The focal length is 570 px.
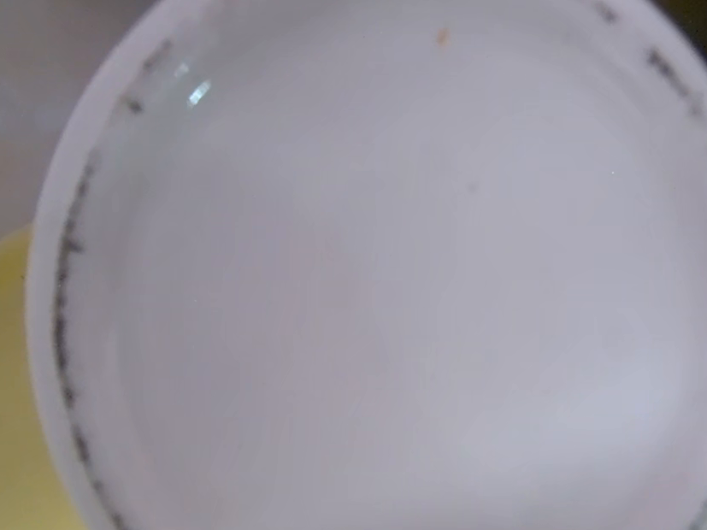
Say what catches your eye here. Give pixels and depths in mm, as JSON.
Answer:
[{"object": "inverted white mug", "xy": [399, 303], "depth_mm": 62}]

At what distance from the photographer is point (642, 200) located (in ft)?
0.189

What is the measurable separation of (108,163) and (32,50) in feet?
0.343

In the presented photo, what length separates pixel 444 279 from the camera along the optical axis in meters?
0.061

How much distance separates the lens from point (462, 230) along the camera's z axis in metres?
0.060

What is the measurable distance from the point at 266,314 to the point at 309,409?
0.011 meters

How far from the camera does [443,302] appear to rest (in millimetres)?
61

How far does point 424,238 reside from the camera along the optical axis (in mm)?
61

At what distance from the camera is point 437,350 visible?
0.061 metres

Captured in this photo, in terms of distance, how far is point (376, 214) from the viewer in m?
0.062

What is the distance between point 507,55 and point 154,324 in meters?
0.046

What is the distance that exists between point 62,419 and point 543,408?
0.051 metres

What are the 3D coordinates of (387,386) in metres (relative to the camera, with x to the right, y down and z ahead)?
(0.004, 0.012, 0.062)

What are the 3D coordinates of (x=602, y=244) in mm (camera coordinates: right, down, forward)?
(27, -2, 58)

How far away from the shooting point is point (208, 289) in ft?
0.211
